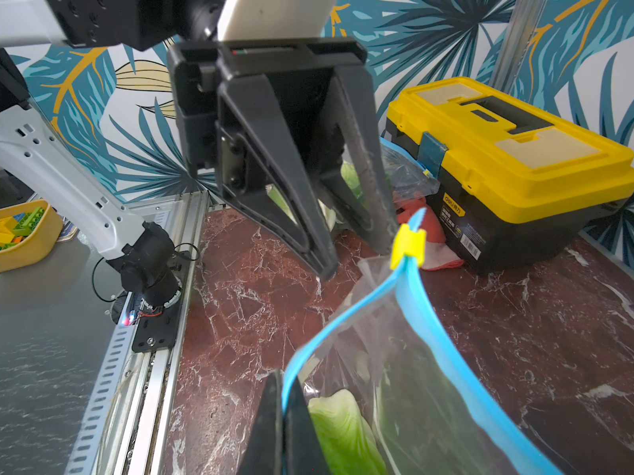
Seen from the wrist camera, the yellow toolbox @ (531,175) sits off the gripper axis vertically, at 0.002 meters up.
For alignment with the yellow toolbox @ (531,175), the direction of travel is right.
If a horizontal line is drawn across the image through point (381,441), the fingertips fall above it.
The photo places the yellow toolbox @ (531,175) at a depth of 0.326 meters.
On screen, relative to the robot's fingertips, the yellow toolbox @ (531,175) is higher.
